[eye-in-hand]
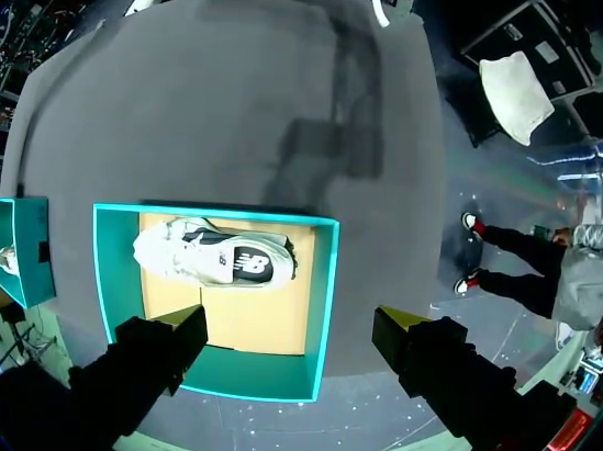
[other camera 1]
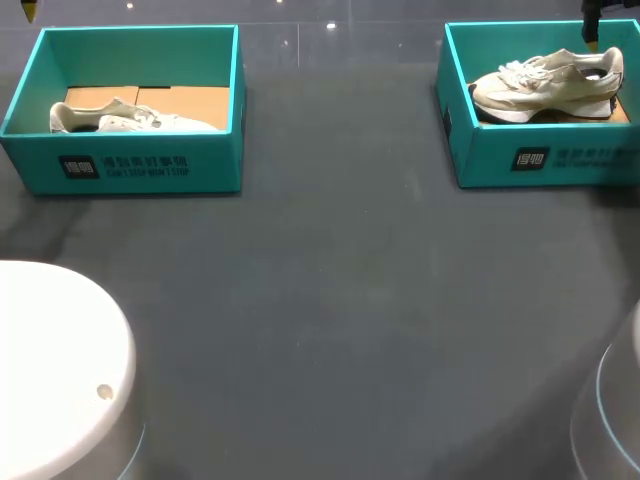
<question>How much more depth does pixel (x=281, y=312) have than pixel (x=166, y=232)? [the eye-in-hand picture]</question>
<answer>Depth difference is 96 mm.</answer>
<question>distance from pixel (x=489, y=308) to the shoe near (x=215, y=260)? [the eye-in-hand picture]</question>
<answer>Roughly 1975 mm in a straight line.</answer>
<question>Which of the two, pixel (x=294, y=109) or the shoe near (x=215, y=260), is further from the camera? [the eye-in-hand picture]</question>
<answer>The more distant is pixel (x=294, y=109).</answer>
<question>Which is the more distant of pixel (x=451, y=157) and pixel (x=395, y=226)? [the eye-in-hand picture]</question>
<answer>Pixel (x=451, y=157) is deeper.</answer>
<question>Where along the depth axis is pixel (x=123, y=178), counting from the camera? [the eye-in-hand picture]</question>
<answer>385 mm from the camera.</answer>
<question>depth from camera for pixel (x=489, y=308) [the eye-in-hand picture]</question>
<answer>That's 1297 mm.</answer>
